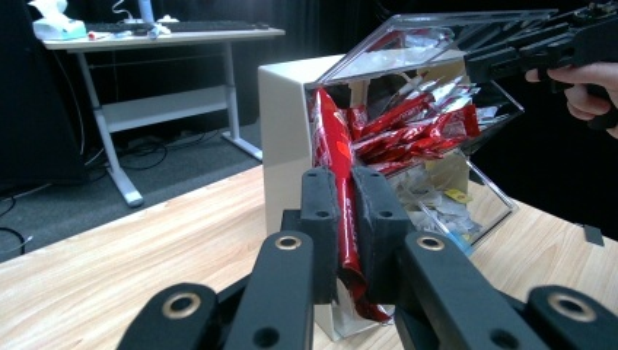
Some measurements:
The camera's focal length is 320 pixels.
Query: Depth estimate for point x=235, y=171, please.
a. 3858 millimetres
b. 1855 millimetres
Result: b
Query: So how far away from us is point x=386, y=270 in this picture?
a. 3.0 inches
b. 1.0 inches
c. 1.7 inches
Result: a
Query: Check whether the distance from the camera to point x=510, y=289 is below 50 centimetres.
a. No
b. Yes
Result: b
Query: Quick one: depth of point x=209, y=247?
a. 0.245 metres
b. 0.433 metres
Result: b
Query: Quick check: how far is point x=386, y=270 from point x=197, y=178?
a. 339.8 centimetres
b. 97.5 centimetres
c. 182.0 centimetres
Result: c
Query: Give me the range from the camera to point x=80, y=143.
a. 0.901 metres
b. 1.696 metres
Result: b
